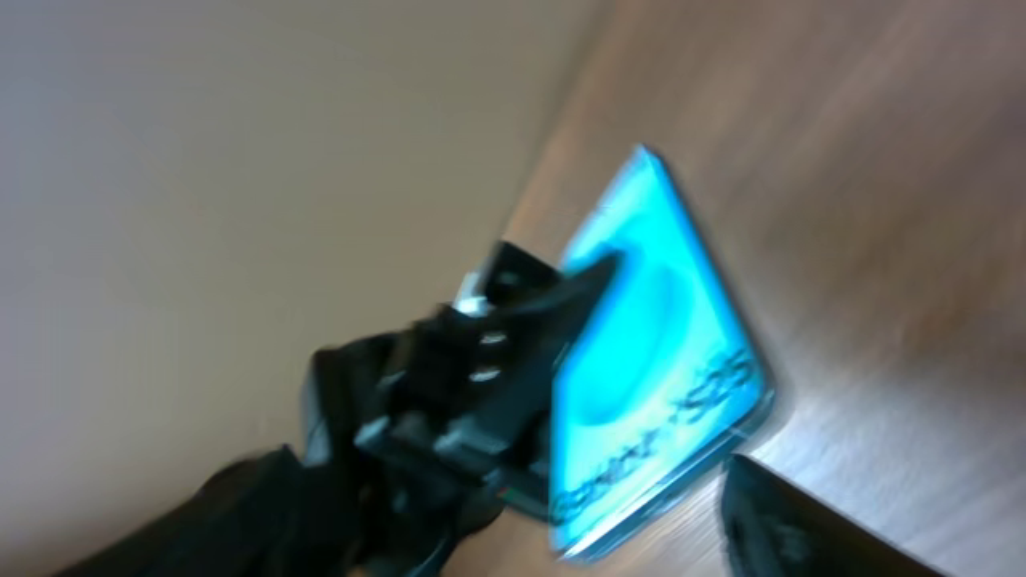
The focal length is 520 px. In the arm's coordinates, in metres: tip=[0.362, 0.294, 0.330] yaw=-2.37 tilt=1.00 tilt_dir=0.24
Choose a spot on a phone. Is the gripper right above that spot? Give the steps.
Phone: at (664, 383)
Where the gripper would land: (983, 354)
Offset right in the picture ≈ -0.018 m
Offset up in the picture ≈ 0.008 m (measured in the arm's xy plane; from this camera angle, the point appears below the landing spot)
Picture right, in the arm's axes = (cos(yaw), sin(yaw)) = (cos(-2.37), sin(-2.37)) = (-0.717, -0.697)
Picture up, in the arm's axes = (-sin(yaw), cos(yaw)) = (0.697, -0.717)
Move = offset right × picture right + offset up × picture up = -0.018 × (-0.717, -0.697) + 0.008 × (0.697, -0.717) = (0.018, 0.007) m
Goal = tip + move = (0.362, 0.294) + (0.018, 0.007) = (0.380, 0.301) m
Length of the move = √(0.018² + 0.007²) = 0.019 m
Lined up (within 0.02 m)? 0.019 < 0.02, so yes
